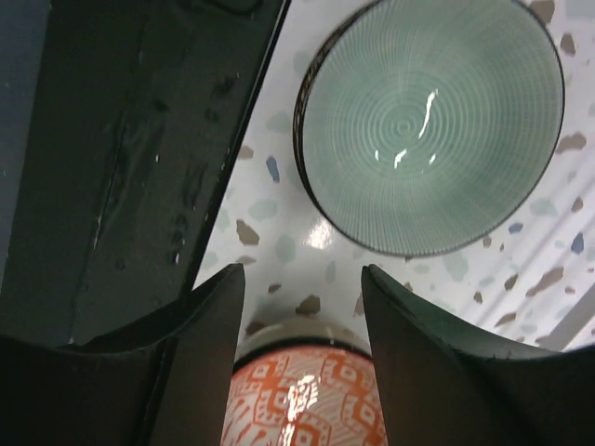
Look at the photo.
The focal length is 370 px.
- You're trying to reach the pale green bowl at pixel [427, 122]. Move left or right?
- Right
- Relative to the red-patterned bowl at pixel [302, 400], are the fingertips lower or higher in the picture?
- Higher
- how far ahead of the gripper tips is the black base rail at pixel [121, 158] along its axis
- 88 millimeters
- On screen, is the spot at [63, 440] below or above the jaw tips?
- Below
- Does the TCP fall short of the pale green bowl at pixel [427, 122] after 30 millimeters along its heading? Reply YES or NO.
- YES
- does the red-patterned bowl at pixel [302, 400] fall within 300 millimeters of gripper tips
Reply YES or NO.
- YES
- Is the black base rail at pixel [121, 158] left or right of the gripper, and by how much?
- Left: 108 millimeters
